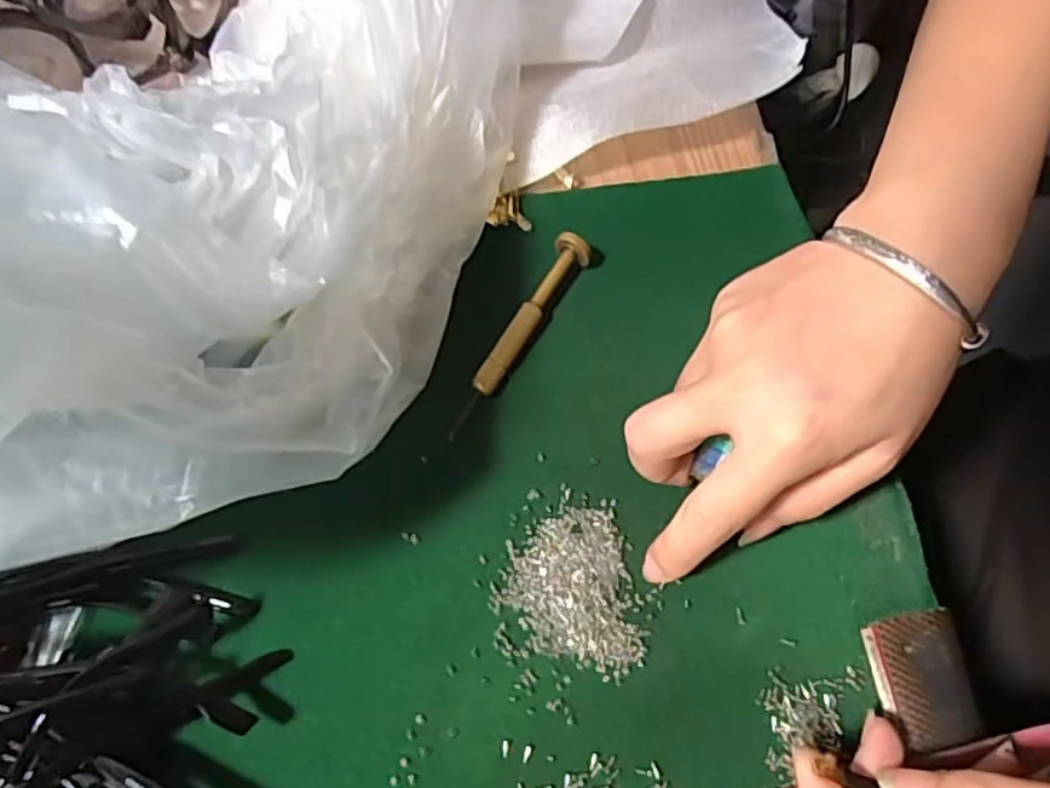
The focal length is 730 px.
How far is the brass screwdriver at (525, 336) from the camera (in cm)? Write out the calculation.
Edges: (580, 236), (455, 440)
Physical size across the line of sight ~ 9.4 cm
Size in the image = sqrt((580 - 455)**2 + (440 - 236)**2) = 239 px
Distance from the camera = focal length * physical size / size in the image = 730 * 9.4 / 239 = 28.7 cm
